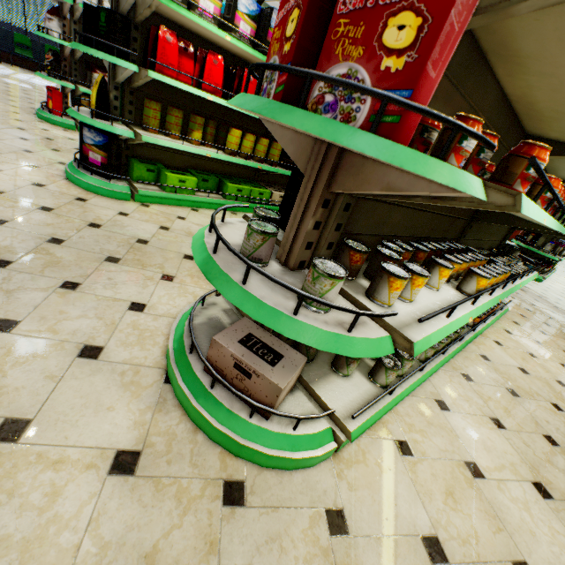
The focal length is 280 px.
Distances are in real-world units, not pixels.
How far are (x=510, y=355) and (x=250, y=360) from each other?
327cm

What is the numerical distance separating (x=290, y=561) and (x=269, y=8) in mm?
4724

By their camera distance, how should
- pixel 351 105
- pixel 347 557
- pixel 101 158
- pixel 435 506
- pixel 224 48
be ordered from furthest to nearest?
pixel 224 48
pixel 101 158
pixel 435 506
pixel 347 557
pixel 351 105

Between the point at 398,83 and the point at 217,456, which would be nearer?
the point at 398,83

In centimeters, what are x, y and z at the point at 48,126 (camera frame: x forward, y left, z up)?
(500, 414, 276)

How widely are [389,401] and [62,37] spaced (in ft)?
24.2

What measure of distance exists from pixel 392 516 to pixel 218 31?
415 centimetres

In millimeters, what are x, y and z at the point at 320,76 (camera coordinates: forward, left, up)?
(757, -101, 552)

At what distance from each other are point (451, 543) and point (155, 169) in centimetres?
421

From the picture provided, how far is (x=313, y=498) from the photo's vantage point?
121cm

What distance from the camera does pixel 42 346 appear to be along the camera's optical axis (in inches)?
55.2

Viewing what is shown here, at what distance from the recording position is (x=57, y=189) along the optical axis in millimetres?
2971

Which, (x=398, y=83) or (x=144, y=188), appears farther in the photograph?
(x=144, y=188)

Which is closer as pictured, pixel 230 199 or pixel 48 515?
pixel 48 515

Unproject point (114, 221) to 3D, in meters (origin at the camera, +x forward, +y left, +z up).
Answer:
(2.78, 1.65, 0.60)

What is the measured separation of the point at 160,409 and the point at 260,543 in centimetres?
68

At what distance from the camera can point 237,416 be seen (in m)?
1.26

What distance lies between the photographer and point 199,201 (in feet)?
12.6

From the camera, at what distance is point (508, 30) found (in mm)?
1101

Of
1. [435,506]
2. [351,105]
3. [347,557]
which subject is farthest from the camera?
[435,506]

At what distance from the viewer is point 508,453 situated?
1.82 metres

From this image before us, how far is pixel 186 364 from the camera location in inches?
56.1

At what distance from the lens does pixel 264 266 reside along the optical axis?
1.25 m
